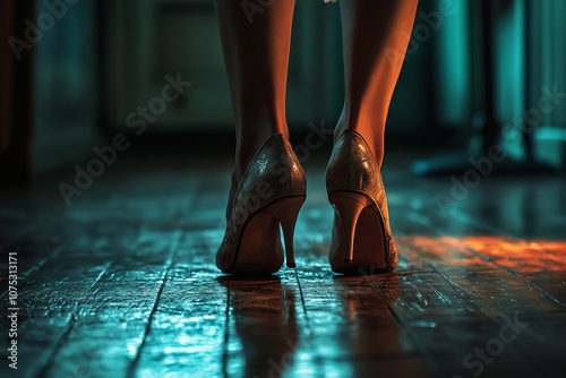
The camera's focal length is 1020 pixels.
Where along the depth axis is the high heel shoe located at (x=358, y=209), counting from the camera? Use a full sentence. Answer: The range from the camera to the high heel shoe located at (x=358, y=209) is 113.8cm.
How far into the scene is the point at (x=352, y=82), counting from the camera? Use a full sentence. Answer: The estimated depth of the point at (x=352, y=82) from the camera is 119.0cm.
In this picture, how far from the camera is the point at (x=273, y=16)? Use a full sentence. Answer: In camera coordinates, the point at (x=273, y=16) has a depth of 118.8cm.
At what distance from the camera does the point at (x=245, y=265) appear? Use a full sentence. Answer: In this image, the depth of the point at (x=245, y=265) is roughly 118.9cm.
